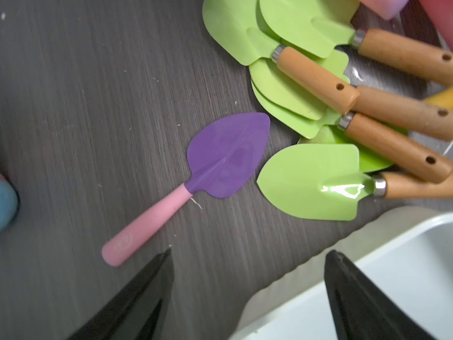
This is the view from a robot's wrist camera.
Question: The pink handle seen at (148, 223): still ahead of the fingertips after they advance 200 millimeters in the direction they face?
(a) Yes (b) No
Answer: (b) No

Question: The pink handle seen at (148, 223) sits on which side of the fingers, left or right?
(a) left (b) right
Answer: (a) left

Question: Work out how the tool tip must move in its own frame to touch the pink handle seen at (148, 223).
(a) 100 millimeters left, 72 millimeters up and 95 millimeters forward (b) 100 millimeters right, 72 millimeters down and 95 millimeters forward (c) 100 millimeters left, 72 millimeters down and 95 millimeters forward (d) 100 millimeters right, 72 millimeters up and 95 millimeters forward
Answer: (c) 100 millimeters left, 72 millimeters down and 95 millimeters forward

